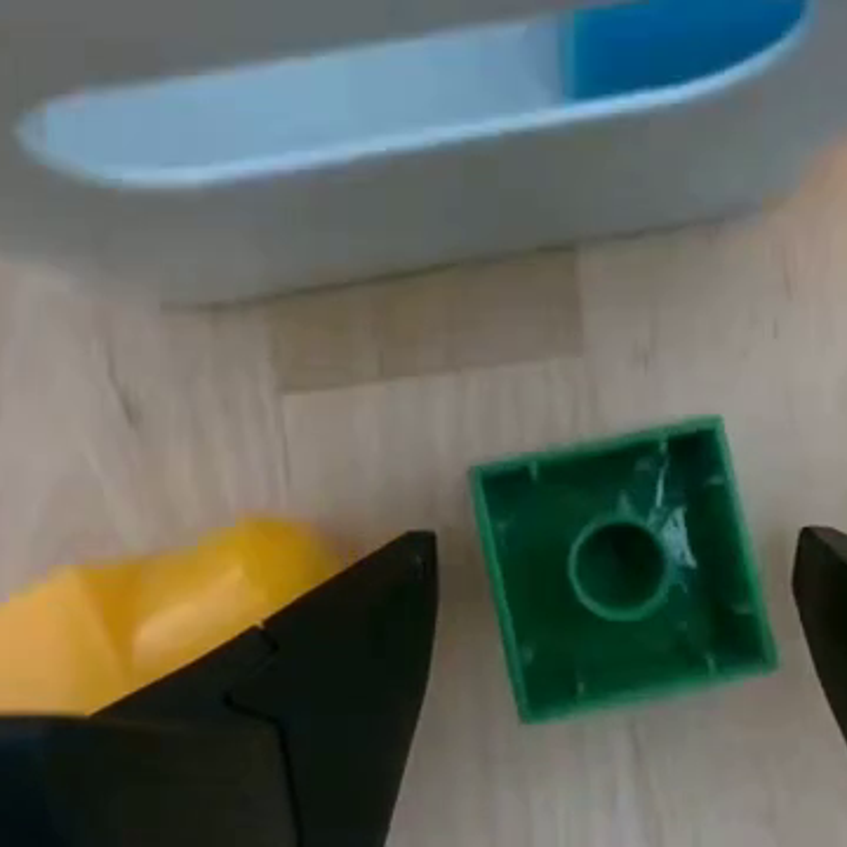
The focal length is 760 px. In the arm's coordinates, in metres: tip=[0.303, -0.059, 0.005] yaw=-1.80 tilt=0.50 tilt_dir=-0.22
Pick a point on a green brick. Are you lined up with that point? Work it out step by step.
Green brick: at (619, 565)
Where the gripper would land: (613, 559)
Offset right in the image ≈ 0.000 m
Offset up in the image ≈ 0.000 m
Image right, in the arm's axes = (cos(yaw), sin(yaw)) = (cos(-1.80), sin(-1.80)) = (-0.227, -0.974)
Image up, in the arm's axes = (-sin(yaw), cos(yaw)) = (0.974, -0.227)
Move = offset right × image right + offset up × image up = 0.000 × (-0.227, -0.974) + 0.000 × (0.974, -0.227) = (0.000, 0.000) m
Goal = tip + move = (0.303, -0.059) + (0.000, 0.000) = (0.303, -0.059) m
Distance to move = √(0.000² + 0.000²) = 0.000 m
Lined up (within 0.02 m)? 0.000 < 0.02, so yes
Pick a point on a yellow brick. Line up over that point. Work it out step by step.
Yellow brick: at (90, 624)
Where the gripper would land: (613, 559)
Offset right in the image ≈ -0.057 m
Offset up in the image ≈ -0.006 m
Image right, in the arm's axes = (cos(yaw), sin(yaw)) = (cos(-1.80), sin(-1.80)) = (-0.227, -0.974)
Image up, in the arm's axes = (-sin(yaw), cos(yaw)) = (0.974, -0.227)
Move = offset right × image right + offset up × image up = -0.057 × (-0.227, -0.974) + (-0.006) × (0.974, -0.227) = (0.007, 0.057) m
Goal = tip + move = (0.303, -0.059) + (0.007, 0.057) = (0.310, -0.002) m
Distance to move = √(0.007² + 0.057²) = 0.057 m
Lined up before the move (within 0.02 m)? 0.057 ≥ 0.02, so no
